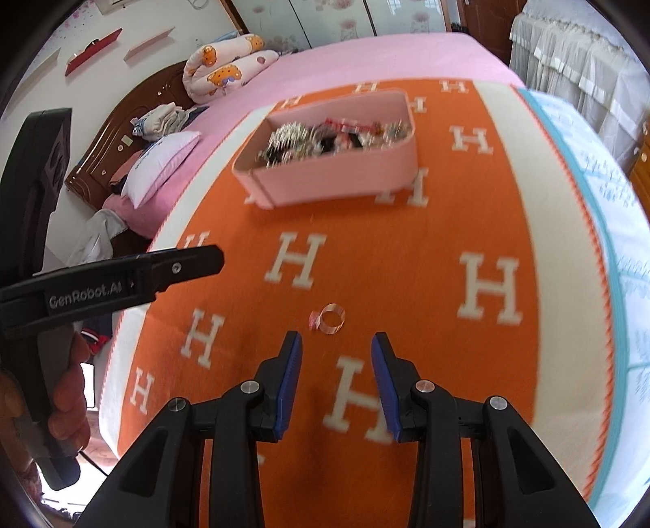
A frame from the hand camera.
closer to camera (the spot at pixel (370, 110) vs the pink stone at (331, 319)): The pink stone at (331, 319).
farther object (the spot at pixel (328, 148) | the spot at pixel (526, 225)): The spot at pixel (328, 148).
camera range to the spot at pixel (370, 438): 0.13 meters.
